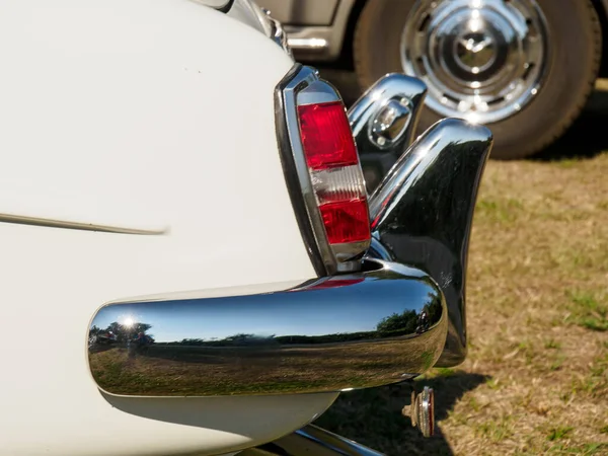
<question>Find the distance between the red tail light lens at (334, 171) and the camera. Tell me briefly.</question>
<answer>1.71 m from the camera.</answer>
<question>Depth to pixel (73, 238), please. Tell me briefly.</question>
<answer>About 1.59 m.</answer>
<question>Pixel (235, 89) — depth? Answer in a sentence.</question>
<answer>It's about 1.68 m away.</answer>
